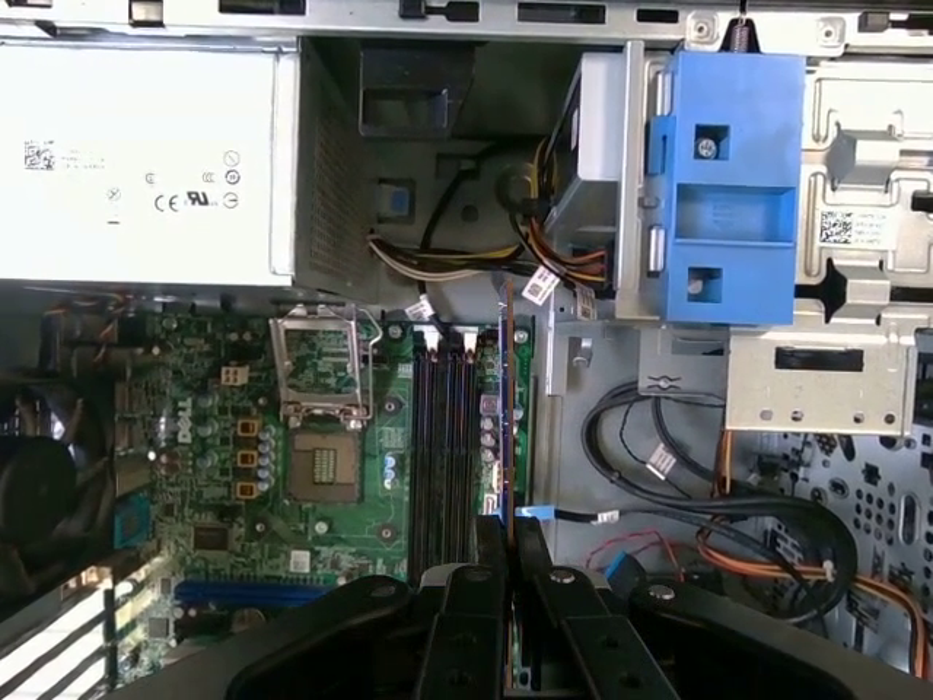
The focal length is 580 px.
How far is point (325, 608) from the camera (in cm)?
10.0
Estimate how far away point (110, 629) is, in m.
0.344
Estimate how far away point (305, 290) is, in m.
0.220
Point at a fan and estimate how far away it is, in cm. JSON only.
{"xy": [56, 467], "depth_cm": 24.9}
